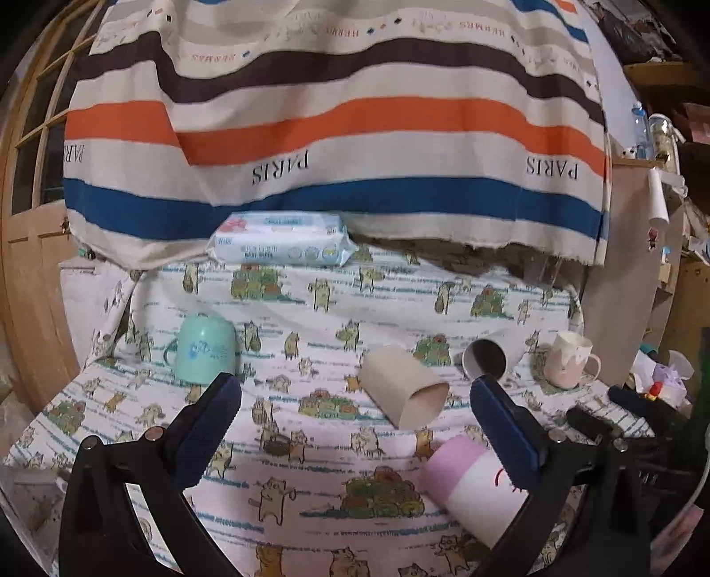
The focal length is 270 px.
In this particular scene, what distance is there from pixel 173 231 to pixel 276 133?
0.229 metres

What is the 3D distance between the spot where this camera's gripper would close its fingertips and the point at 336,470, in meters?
0.171

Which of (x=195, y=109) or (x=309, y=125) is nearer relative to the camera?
(x=195, y=109)

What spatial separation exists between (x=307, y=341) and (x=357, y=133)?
0.344m

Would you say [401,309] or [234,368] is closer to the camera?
[234,368]

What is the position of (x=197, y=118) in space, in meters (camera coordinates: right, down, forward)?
(-0.240, -0.272, 0.300)

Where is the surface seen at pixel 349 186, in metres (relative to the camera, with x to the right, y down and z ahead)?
(-0.007, -0.180, 0.422)

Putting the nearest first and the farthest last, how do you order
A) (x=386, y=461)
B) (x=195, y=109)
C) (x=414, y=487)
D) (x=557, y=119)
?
(x=414, y=487), (x=386, y=461), (x=195, y=109), (x=557, y=119)

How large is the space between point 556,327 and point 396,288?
421mm

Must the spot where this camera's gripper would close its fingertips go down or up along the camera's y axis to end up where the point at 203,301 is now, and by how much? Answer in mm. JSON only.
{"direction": "up", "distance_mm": 27}

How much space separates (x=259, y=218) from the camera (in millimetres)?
407

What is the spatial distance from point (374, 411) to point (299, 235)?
0.259 m

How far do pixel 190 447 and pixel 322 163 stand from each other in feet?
1.423

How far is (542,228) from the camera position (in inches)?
16.83

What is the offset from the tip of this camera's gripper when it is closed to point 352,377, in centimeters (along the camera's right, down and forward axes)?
(-0.3, 8.7, 26.8)

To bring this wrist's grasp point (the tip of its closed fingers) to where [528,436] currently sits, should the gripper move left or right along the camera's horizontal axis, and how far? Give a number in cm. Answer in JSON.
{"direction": "right", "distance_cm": 5.3}

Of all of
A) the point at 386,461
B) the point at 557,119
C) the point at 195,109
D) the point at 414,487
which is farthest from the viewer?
the point at 557,119

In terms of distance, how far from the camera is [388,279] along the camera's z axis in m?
0.411

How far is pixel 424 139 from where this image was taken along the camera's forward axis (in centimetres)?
37.6

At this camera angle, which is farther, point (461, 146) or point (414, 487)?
point (461, 146)

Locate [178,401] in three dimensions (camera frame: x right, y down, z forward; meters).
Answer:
(-0.227, 0.136, 0.281)

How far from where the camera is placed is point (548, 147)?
372mm

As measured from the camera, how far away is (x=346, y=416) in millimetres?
310

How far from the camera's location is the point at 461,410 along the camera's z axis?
0.333 metres

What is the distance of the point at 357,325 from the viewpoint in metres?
0.430

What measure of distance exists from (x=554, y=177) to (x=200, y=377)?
67.0 cm

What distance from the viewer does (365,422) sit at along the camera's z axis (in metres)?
0.303
